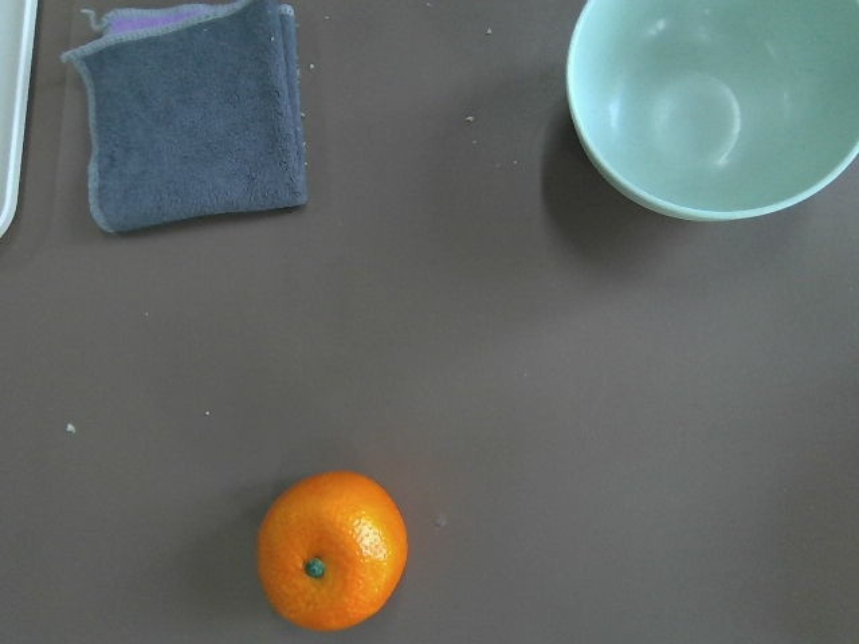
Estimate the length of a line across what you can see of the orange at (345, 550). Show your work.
Actual size: about 7.0 cm
Opposite edges: (258, 550), (407, 550)
Size in the image = 407 - 258 = 149 px
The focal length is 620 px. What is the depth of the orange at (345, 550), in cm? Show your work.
Depth = focal length * actual size / size in the image = 620 * 7.0 / 149 = 29.1 cm
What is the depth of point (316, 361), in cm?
34.4
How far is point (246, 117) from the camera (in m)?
0.349
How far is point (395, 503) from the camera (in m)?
0.332
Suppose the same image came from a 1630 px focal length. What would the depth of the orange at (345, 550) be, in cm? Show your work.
Depth = focal length * actual size / size in the image = 1630 * 7.0 / 149 = 76.6 cm
